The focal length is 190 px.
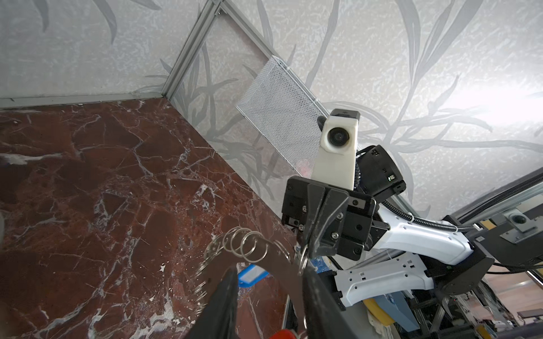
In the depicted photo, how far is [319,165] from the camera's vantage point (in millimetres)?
223

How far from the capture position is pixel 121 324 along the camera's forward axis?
290 mm

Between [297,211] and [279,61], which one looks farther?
[279,61]

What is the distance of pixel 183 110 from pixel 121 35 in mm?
316

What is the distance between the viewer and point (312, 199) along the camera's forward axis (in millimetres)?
191

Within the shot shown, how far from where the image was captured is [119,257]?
33.5 cm

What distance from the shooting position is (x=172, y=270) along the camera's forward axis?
381 mm

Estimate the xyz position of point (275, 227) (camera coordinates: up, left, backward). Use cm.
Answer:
(-20.2, -1.7, -69.9)

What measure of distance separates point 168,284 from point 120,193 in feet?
0.664

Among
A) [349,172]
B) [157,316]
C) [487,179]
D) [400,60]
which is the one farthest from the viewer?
[487,179]

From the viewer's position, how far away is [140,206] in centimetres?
41.3

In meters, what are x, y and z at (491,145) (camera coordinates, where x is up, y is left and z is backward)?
(0.064, -0.655, -0.565)

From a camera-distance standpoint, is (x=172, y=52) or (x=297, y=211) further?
(x=172, y=52)

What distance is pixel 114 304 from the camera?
0.297 m

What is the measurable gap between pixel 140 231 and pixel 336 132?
407mm

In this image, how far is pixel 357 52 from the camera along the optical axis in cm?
57.0

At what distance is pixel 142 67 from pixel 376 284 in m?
0.843
